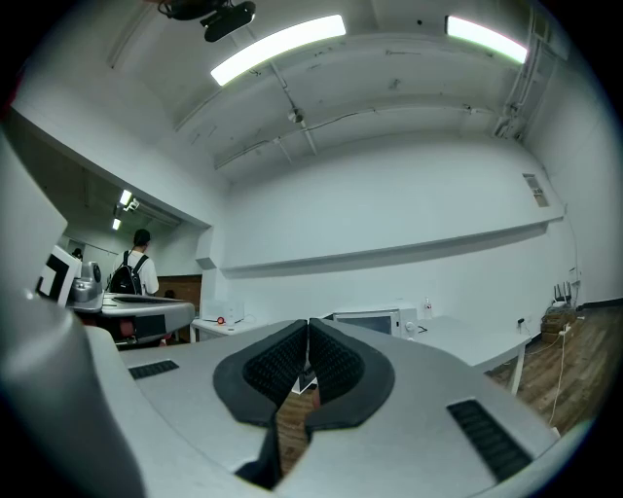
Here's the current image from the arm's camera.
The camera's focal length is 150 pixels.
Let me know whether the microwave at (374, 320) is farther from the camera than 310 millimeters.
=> yes
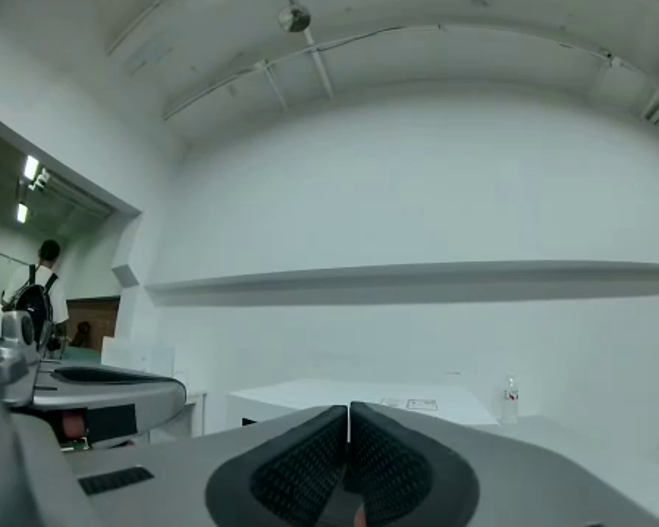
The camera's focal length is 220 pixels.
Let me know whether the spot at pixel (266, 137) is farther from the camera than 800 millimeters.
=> yes
